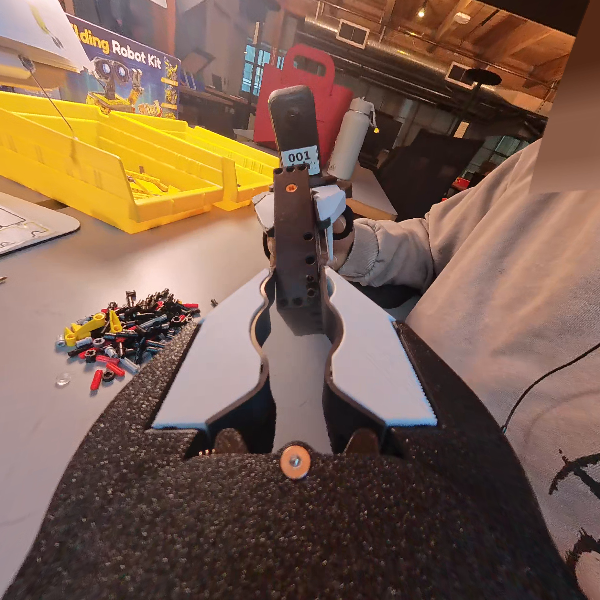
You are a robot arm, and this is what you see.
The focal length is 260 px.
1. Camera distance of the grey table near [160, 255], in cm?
35.1 centimeters
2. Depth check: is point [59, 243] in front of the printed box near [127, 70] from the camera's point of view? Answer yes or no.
yes
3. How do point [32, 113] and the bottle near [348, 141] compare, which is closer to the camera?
point [32, 113]
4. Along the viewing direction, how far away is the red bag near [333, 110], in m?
0.957 meters
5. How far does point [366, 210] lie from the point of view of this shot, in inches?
28.2 inches
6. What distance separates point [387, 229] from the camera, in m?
0.376 meters
